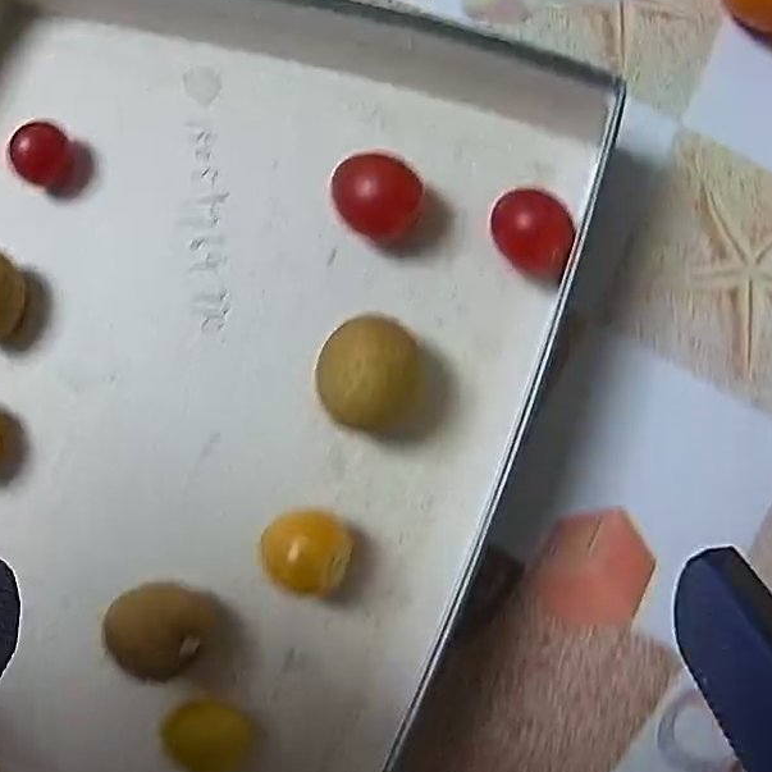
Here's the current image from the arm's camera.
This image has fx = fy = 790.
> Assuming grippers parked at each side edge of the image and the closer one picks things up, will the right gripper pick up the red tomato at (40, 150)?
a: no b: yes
a: no
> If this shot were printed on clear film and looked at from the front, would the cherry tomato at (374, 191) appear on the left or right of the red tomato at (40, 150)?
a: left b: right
b: right
